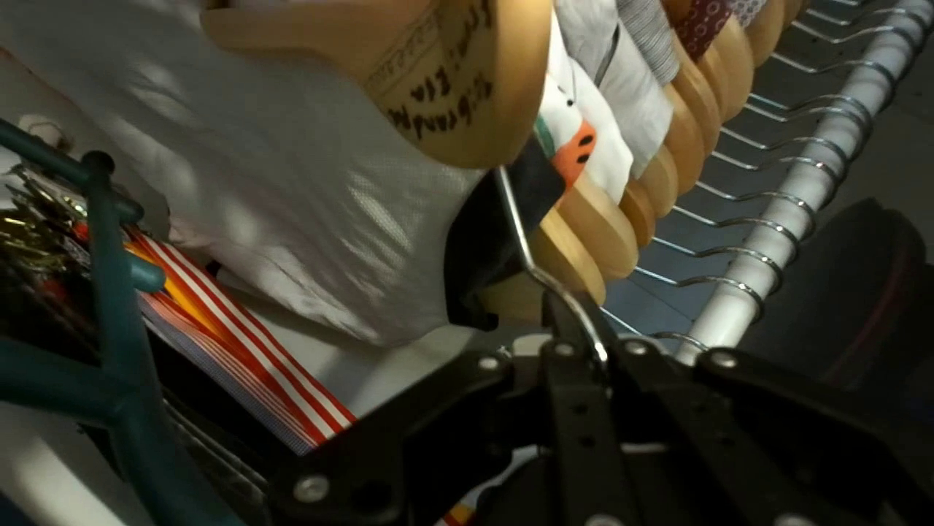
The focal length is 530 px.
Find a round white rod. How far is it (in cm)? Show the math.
Position in the image: (776, 237)
Opposite edges: (790, 170), (832, 196)
Apparent span = √((832 - 790)² + (196 - 170)²) = 49 px
Real span ≈ 2.5 cm
Depth = focal length × real span / apparent span = 530 × 2.5 / 49 = 27.0 cm
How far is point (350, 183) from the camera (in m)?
0.276
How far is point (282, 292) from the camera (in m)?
0.451
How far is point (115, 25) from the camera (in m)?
0.289
